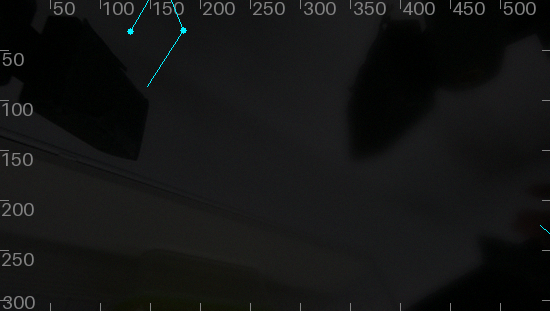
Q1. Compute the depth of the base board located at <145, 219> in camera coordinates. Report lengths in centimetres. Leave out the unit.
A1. 22

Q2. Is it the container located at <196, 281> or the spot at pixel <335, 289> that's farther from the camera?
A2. spot at pixel <335, 289>

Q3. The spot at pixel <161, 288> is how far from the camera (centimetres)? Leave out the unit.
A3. 22

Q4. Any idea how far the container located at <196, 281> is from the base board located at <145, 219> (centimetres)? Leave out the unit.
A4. 7

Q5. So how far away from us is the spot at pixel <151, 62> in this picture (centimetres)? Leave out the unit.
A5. 16

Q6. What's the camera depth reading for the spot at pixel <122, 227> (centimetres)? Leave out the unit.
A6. 22

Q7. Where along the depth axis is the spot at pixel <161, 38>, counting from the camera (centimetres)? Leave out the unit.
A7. 16

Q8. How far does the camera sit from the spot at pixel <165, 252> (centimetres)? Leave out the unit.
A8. 25

